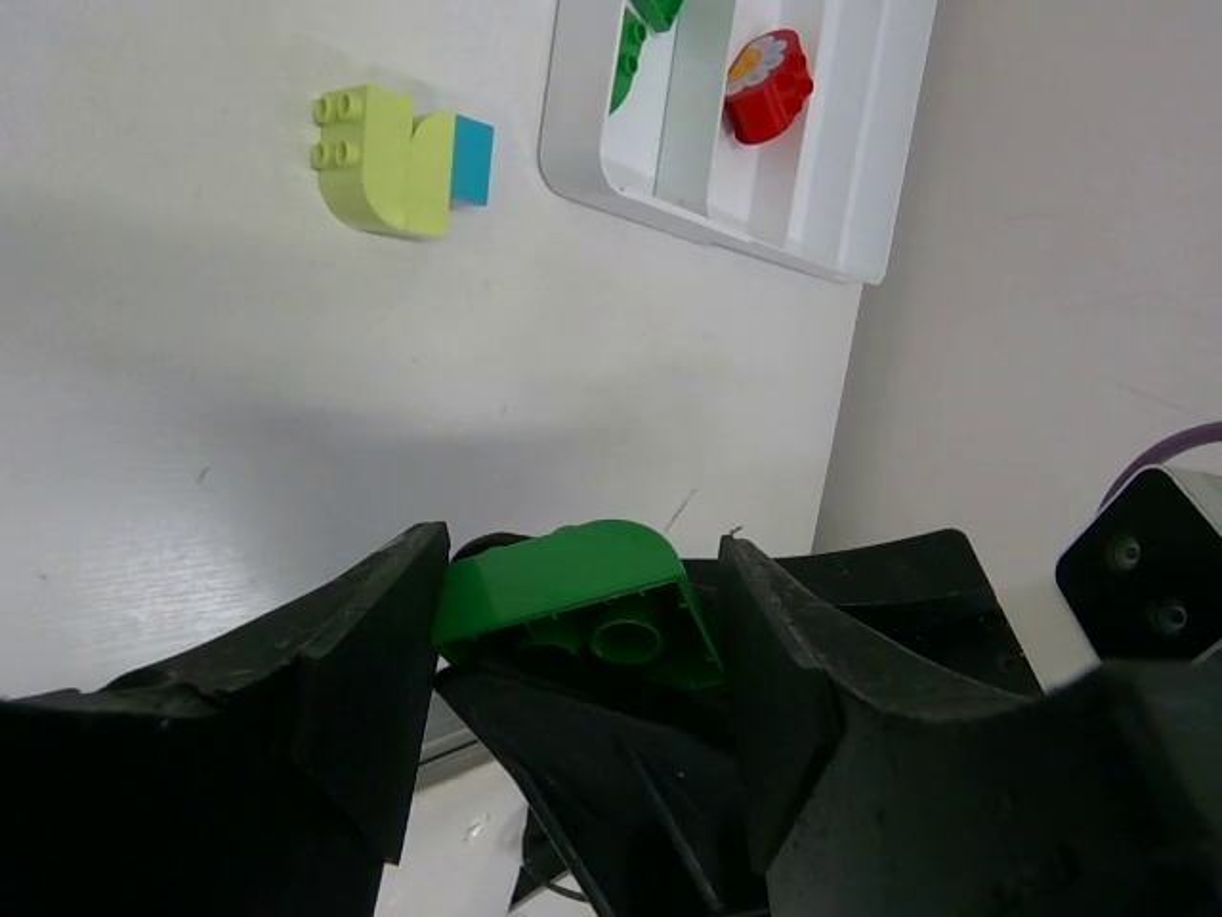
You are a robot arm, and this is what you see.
Name the side of the red lego at pixel x=770, y=85 where the yellow-green lego at pixel x=384, y=161 isn't, left or right.
(A) left
(B) right
B

Reading the picture like a line of English text, which of the red lego at pixel x=770, y=85 or the yellow-green lego at pixel x=384, y=161 would you reach last?
(A) the red lego
(B) the yellow-green lego
A

